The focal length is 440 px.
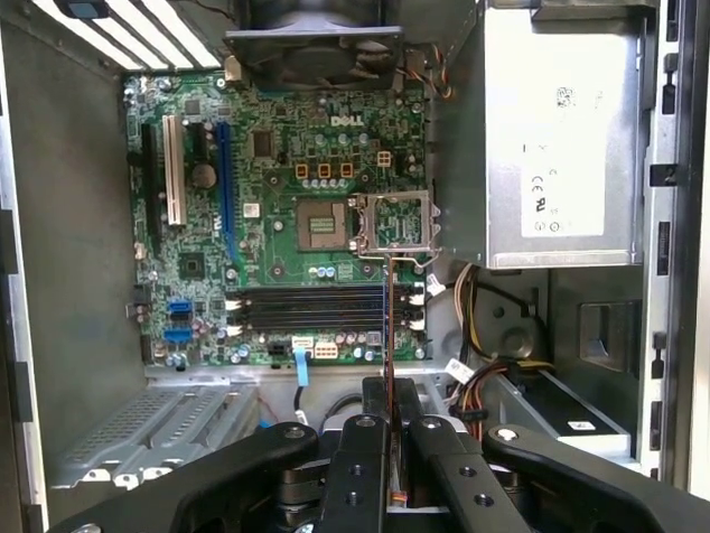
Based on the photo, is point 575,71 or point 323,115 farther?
point 323,115

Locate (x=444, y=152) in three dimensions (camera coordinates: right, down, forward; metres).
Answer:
(0.067, -0.086, 0.334)

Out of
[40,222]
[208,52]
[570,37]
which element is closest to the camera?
[570,37]

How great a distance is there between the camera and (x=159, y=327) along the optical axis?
37.8 cm

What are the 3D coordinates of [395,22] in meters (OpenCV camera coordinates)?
(0.021, -0.124, 0.225)

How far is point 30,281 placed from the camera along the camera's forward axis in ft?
0.85

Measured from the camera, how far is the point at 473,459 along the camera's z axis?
9.4cm

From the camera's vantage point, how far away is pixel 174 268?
0.37 m

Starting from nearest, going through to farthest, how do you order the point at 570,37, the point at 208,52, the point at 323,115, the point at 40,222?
the point at 570,37
the point at 40,222
the point at 208,52
the point at 323,115

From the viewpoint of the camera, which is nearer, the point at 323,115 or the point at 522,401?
the point at 522,401

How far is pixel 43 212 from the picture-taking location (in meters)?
0.27

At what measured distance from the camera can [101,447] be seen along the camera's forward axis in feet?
0.91

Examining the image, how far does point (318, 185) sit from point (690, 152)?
247 millimetres

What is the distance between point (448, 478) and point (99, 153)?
0.35 meters

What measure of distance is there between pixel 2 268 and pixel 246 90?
218 mm

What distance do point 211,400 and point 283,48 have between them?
0.872 ft

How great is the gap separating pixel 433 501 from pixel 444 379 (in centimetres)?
30.5

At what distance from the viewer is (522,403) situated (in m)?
0.28

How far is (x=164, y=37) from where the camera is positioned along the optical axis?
29.8 centimetres

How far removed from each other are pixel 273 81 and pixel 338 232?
128mm

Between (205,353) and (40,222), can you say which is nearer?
(40,222)

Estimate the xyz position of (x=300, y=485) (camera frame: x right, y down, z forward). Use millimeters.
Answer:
(-13, 52, 103)

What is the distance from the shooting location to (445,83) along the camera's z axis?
29.8 cm
